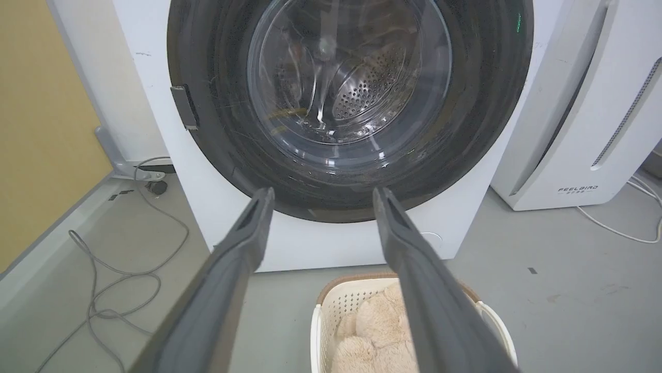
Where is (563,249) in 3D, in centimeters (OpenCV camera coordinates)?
(69.4, 20.2, 70.7)

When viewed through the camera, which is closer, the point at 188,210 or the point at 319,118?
the point at 319,118

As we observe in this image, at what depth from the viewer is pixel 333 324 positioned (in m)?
0.491

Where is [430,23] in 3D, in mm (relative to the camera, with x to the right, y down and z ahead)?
(145, -224, 350)

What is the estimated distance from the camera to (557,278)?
0.637 m

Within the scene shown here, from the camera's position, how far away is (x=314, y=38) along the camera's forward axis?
0.371 meters

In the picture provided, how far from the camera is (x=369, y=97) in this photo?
441 mm

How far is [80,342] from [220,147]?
0.586 meters

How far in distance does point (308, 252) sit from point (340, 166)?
24.3cm

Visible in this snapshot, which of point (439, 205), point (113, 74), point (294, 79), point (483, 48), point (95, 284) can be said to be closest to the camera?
point (483, 48)

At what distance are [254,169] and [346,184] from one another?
0.163 m

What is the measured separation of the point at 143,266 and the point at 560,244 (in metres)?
1.218

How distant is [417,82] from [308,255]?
0.439 metres

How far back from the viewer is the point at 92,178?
85.7 centimetres

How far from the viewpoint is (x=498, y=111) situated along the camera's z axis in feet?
1.207

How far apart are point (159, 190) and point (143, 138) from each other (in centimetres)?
21.6

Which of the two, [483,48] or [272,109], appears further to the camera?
[272,109]

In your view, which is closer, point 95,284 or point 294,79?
point 294,79

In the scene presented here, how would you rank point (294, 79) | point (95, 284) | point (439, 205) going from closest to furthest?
point (294, 79) < point (439, 205) < point (95, 284)

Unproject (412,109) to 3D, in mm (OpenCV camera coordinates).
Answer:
(152, -128, 449)

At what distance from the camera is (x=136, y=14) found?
307 millimetres

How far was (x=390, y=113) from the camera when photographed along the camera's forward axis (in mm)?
455

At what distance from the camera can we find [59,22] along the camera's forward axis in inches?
27.35
